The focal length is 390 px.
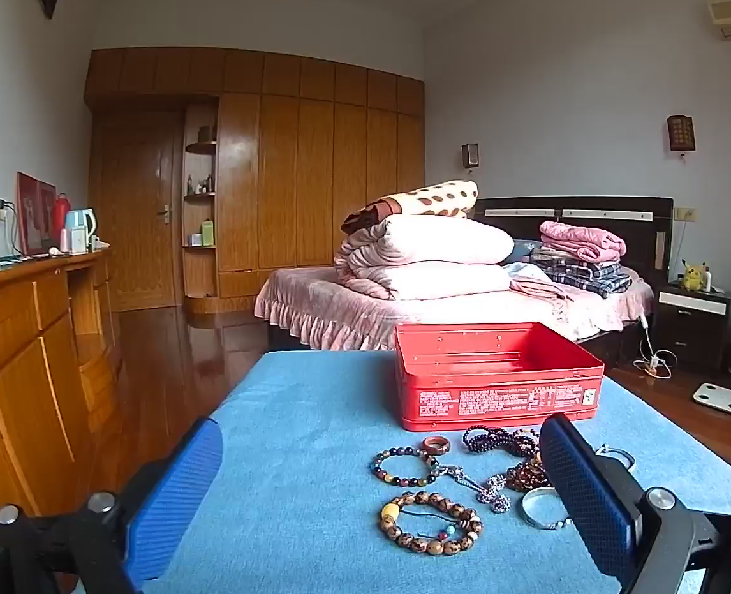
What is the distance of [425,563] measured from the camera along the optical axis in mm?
222

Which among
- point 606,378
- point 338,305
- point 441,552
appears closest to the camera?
point 441,552

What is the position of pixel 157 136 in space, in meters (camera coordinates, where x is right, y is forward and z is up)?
(-2.123, 3.352, 1.637)

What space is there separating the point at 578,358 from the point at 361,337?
100.7 cm

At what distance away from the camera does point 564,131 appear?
2.662 meters

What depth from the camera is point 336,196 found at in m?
3.828

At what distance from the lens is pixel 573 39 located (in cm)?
238.7

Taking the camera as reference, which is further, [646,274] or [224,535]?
[646,274]

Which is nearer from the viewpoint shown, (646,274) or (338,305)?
(338,305)

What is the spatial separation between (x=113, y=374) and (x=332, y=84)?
338.1 centimetres

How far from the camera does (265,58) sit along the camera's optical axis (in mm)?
3236

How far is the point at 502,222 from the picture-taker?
3.285 m

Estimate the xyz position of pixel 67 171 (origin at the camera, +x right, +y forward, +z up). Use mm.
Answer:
(-2437, 2389, 1031)

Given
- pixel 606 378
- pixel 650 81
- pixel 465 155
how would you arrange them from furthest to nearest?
pixel 465 155
pixel 650 81
pixel 606 378

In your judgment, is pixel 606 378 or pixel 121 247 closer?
pixel 606 378

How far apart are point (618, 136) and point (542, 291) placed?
5.518 feet

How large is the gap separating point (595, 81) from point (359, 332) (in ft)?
8.826

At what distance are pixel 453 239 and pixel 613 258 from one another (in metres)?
0.992

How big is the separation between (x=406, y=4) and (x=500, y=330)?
4.420 metres

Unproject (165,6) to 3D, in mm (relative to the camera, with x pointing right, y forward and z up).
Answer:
(-1968, 2646, 2812)

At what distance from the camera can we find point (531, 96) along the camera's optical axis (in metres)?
2.890

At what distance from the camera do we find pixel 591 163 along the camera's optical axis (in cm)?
249.7

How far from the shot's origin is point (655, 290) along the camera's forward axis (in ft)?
6.349
